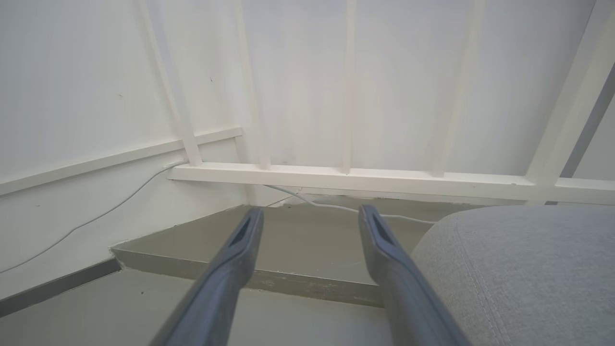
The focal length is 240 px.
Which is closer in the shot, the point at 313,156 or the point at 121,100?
the point at 121,100

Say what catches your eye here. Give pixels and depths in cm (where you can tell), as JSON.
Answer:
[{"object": "seat", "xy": [519, 269], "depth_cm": 19.7}, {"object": "white railing", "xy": [365, 178], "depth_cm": 53.2}, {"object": "raised floor step", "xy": [288, 284], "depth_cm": 54.3}, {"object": "wall cable", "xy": [86, 223]}]

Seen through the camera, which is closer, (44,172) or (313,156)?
(44,172)

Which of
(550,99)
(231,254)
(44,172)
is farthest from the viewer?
(550,99)

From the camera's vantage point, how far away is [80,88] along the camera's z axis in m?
0.480

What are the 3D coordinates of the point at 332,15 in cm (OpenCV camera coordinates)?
(7.3, -42.7, 62.7)

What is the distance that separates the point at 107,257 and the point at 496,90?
3.829 feet

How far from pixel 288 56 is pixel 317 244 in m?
0.547

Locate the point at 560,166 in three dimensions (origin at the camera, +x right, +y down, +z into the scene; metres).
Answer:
(0.500, -0.011, 0.434)

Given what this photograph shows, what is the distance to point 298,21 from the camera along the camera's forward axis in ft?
2.125

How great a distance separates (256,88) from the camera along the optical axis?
50.4 centimetres

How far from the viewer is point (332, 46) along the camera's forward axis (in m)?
0.664

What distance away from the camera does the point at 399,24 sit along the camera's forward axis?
0.604 metres

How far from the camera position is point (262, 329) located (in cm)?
49.3

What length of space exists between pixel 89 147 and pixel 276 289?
1.799 feet

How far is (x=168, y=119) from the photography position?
1.960 ft

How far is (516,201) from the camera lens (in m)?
0.505

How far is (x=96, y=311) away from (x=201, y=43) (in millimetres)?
711
